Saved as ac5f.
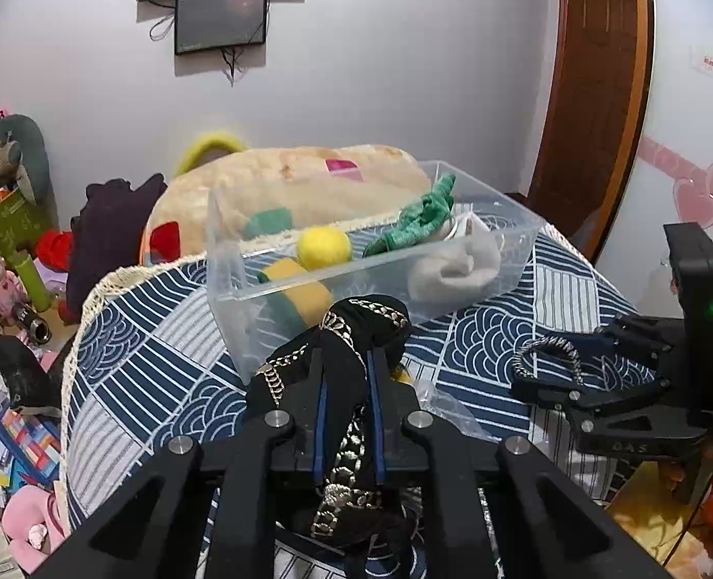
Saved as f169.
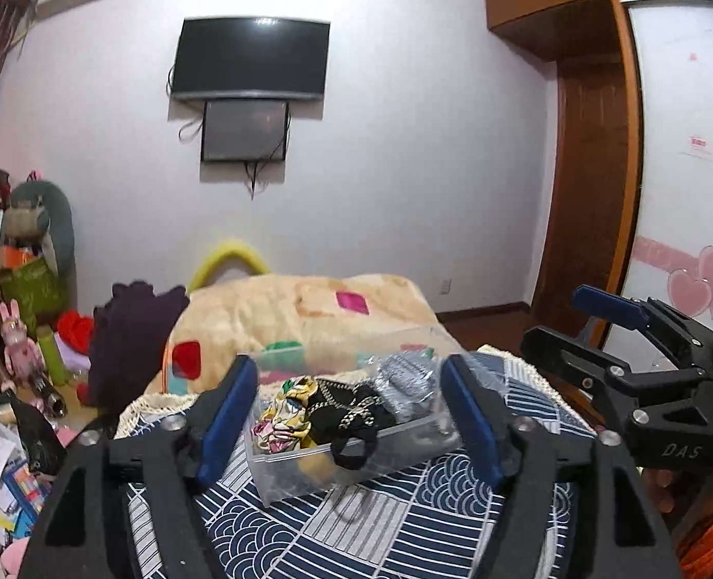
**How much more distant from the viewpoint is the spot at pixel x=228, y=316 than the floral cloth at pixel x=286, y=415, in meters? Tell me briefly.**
by 0.452 meters

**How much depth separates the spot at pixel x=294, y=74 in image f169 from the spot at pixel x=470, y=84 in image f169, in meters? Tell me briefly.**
0.347 meters farther.

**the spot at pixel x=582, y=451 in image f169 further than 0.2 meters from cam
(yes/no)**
No

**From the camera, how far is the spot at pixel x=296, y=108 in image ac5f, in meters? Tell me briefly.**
It's about 1.300 meters away.

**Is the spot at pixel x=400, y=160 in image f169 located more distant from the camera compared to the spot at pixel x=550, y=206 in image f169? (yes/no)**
No

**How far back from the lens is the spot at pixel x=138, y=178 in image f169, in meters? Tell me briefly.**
1.178 meters from the camera.

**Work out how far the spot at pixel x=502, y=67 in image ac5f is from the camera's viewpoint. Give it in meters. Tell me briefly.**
Close to 1.470 meters.

